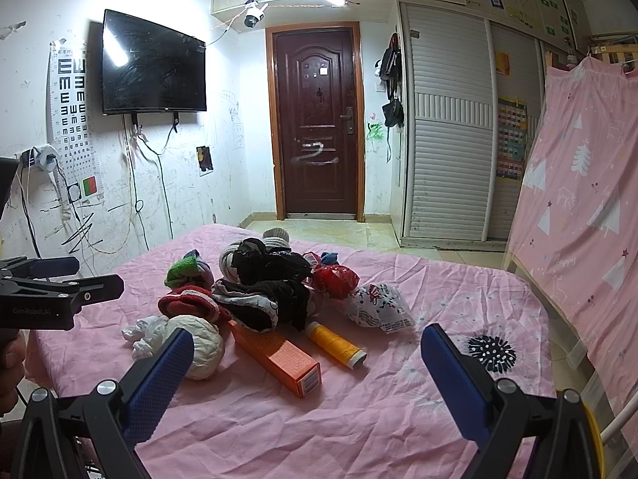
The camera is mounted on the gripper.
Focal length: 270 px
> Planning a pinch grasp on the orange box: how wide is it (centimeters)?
around 2.8 centimetres
